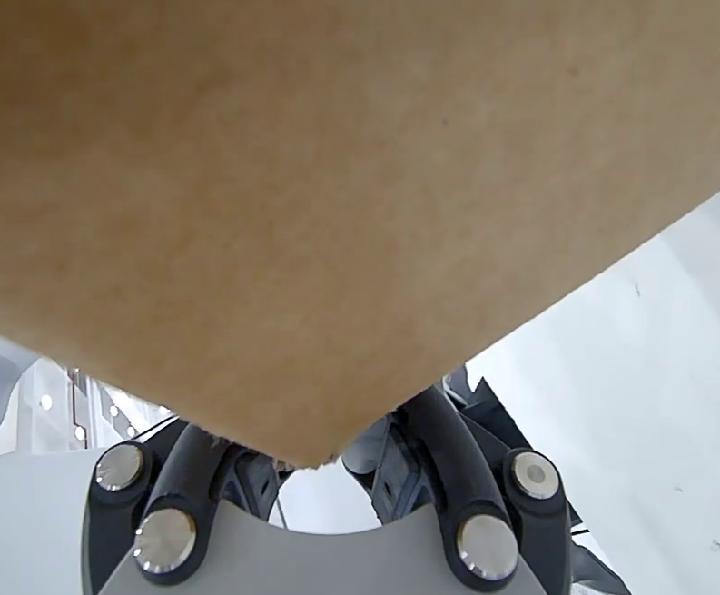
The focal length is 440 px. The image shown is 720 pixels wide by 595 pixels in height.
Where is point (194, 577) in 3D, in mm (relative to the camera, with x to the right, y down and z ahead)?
(-22, 37, 60)

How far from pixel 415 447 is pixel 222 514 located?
0.03 metres

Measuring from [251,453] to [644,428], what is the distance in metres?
0.22

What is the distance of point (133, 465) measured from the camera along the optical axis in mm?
77

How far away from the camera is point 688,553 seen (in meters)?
0.23

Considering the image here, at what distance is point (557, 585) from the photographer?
67 mm

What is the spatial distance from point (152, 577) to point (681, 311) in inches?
8.25

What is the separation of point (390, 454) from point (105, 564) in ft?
0.16

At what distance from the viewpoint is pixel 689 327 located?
18.7 cm

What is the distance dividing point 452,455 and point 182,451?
0.147 ft

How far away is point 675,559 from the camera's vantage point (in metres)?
0.23

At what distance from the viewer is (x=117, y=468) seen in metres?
0.08

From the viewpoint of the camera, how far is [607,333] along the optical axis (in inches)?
9.07

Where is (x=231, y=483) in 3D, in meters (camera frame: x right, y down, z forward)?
(-0.022, 0.032, 0.077)

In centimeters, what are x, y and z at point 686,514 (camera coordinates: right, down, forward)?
(15.7, 10.6, 22.0)

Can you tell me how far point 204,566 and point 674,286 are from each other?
201 millimetres

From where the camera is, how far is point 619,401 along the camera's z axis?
23.9 centimetres

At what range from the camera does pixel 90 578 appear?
0.06m
